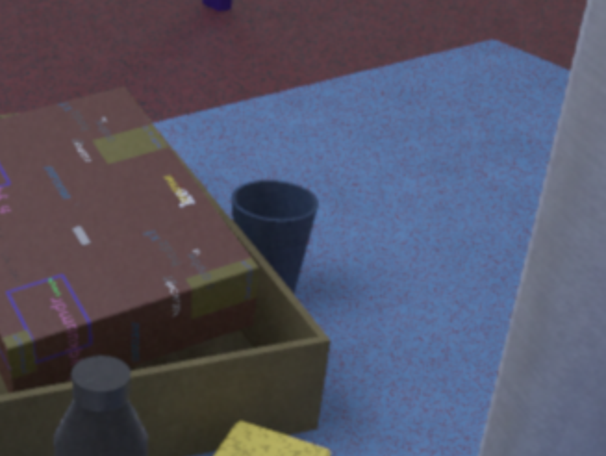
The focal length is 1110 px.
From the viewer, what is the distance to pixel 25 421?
0.644 metres

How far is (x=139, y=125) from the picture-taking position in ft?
2.696

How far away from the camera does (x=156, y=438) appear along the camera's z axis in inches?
27.43

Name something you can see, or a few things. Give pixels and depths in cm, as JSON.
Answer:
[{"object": "box", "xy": [80, 240], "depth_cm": 72.5}]

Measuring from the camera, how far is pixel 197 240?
735 millimetres

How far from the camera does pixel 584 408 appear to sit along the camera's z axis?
0.281 m

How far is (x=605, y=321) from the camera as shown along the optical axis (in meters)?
0.271

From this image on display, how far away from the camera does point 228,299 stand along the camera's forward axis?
726 mm

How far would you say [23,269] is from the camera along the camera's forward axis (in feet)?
2.293
